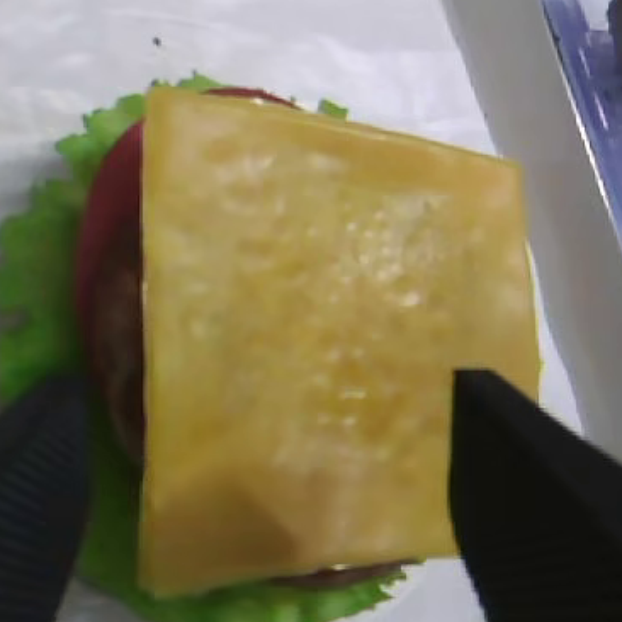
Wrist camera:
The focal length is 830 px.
1. Before grasping the orange-yellow cheese slice seen at <337, 264>, what lateral and vertical alignment move is needed?
1.3 centimeters to the right and 0.8 centimeters up
2. Distance the end effector must still advance to draw even with the orange-yellow cheese slice seen at <337, 264>?
4.1 centimeters
